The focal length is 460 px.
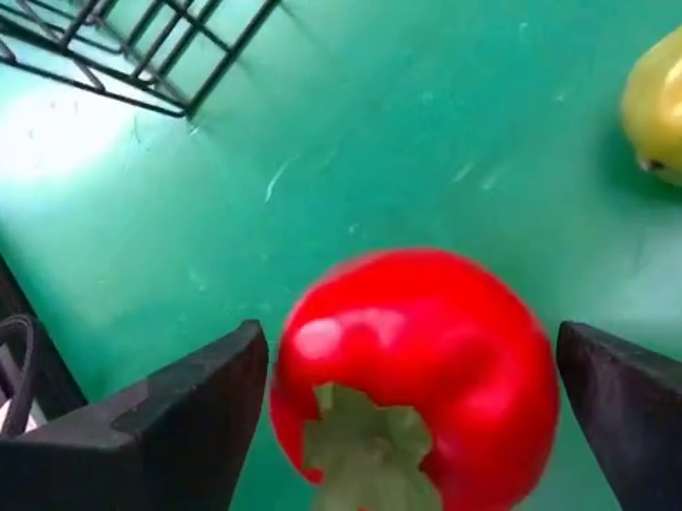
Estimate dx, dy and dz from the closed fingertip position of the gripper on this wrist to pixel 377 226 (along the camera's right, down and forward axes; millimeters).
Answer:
(-5, -30, 51)

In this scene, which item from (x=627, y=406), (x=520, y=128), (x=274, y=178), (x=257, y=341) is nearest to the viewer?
(x=627, y=406)

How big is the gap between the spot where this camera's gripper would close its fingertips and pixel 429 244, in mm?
51

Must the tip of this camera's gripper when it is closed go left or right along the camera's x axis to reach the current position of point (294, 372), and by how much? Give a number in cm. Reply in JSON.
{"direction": "left", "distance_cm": 2.7}

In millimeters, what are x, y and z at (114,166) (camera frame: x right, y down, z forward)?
(-98, -38, 206)

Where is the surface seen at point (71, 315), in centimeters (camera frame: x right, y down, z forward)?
(-11.7, 2.6, 20.7)

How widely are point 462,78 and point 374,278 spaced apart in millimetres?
93

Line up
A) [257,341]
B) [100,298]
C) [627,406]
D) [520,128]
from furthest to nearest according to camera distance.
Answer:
[100,298]
[520,128]
[257,341]
[627,406]

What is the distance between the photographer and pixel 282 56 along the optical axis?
0.18 meters

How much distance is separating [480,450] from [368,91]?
126mm

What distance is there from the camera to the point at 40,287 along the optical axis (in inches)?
8.49

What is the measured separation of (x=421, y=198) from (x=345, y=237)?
0.03 meters

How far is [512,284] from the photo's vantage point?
141mm

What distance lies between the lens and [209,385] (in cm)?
7.7

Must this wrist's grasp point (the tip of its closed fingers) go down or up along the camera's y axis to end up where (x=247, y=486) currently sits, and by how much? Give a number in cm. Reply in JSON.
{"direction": "down", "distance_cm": 6.4}

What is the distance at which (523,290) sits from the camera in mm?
140

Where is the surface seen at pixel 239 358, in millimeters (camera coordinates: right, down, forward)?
(-19, 19, 88)

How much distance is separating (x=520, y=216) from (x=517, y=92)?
0.04 m

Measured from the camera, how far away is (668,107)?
3.88 inches

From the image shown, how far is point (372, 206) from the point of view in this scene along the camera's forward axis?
16.1cm

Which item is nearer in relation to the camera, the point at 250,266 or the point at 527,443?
the point at 527,443

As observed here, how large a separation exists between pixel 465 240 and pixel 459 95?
0.05m

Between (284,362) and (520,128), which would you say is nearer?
(284,362)

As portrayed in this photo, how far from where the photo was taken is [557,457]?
0.13m

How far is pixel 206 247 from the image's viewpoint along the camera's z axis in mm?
185

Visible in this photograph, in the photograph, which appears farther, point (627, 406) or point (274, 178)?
point (274, 178)

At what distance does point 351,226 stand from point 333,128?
0.04 meters
